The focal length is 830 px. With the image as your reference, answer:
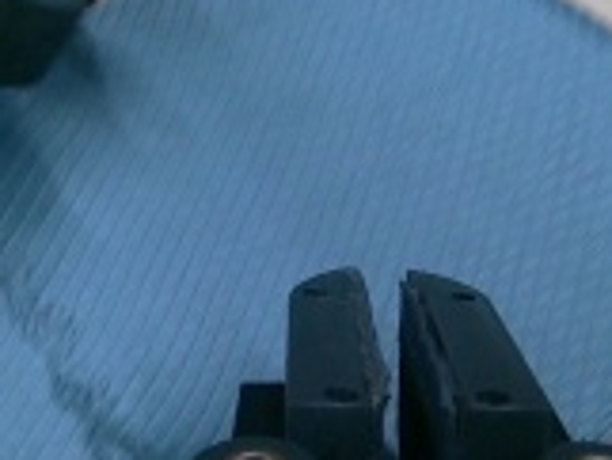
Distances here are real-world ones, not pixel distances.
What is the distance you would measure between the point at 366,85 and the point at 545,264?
0.05 m

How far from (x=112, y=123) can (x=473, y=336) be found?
96 millimetres

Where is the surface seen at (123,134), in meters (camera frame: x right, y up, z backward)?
(-0.033, 0.017, -0.155)

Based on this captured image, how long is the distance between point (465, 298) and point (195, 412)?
0.04m

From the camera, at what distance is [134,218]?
14.4cm

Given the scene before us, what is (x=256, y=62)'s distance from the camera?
16.4 cm

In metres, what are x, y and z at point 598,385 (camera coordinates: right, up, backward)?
(0.043, -0.023, -0.120)

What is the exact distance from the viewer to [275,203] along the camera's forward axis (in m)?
0.14

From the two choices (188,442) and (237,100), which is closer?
(188,442)

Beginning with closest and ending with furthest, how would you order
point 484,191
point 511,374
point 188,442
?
point 511,374 < point 188,442 < point 484,191

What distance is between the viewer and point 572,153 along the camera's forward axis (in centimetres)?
14.6

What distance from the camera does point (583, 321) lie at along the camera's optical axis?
0.13 m

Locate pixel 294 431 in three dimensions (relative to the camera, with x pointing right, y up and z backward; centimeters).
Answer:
(-0.1, -1.8, -7.4)

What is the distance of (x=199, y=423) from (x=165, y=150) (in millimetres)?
62

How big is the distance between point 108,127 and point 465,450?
107 mm

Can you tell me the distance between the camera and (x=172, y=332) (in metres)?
0.12

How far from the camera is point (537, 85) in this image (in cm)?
15.6

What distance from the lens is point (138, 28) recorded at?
0.17 metres

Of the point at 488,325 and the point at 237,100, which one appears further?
the point at 237,100

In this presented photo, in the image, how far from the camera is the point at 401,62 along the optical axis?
162 millimetres

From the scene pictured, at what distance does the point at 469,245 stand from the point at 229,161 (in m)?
0.04

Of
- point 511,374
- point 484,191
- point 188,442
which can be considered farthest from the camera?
point 484,191
